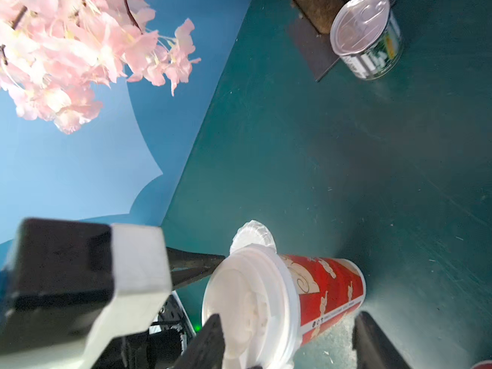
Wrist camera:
> Measure how far the silver tin can at (367,35) is from the gripper's fingertips. In centimetres, please.
Approximately 31.3 centimeters
